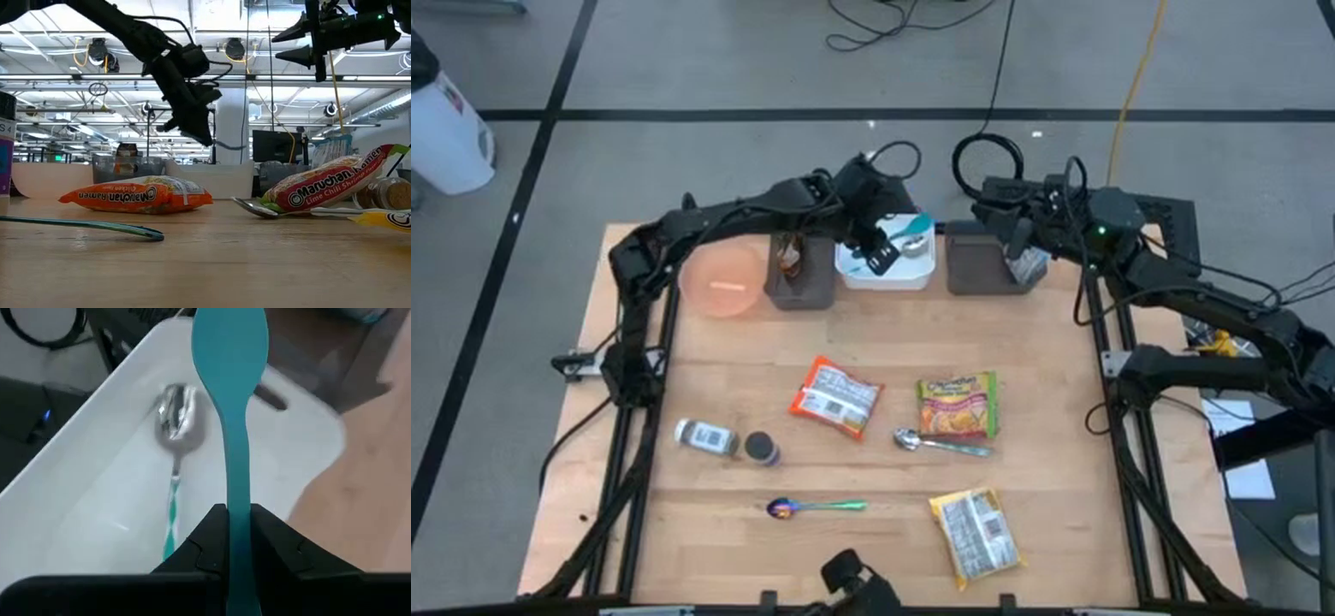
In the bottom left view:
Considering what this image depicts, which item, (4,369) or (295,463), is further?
(4,369)

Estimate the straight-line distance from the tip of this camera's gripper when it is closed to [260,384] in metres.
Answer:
0.107

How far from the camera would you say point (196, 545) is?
0.234 ft

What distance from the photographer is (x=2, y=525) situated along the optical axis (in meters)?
0.140

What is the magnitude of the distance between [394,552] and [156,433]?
0.229 m

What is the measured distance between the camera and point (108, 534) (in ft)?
0.678

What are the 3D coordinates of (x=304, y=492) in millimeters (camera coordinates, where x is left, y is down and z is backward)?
(-87, 27, -241)

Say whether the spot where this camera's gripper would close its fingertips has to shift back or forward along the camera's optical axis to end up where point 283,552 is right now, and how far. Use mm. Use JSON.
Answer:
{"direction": "back", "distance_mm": 43}

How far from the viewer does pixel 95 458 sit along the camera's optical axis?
19.7cm

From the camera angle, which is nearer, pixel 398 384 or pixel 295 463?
pixel 295 463

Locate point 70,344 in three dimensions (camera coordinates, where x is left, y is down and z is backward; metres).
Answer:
(0.562, -0.491, -1.159)

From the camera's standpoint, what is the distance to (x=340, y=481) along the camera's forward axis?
24.7 centimetres

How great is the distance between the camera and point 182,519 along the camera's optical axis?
216 mm

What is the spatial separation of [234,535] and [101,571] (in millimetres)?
148

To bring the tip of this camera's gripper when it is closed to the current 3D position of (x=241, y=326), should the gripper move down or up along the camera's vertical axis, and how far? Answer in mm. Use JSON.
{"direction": "up", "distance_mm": 75}

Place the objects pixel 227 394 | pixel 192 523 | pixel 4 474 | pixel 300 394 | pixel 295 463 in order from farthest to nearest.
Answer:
pixel 4 474 > pixel 192 523 > pixel 295 463 > pixel 300 394 > pixel 227 394

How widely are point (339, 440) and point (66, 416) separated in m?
0.577

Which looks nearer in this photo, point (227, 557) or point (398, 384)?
point (227, 557)

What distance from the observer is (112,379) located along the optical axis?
6.35 inches

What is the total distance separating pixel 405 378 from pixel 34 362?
4.157 ft

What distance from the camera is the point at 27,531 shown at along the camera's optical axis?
158 millimetres

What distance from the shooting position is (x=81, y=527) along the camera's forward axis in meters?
0.206

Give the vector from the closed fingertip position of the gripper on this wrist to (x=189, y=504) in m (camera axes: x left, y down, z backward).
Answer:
(0.024, 0.013, -0.110)

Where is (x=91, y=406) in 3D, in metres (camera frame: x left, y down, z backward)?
(0.065, -0.032, -0.159)

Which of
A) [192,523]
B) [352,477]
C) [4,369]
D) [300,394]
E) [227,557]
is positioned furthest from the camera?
[4,369]

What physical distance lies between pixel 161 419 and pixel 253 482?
0.091 meters

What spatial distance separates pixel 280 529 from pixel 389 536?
8.51 inches
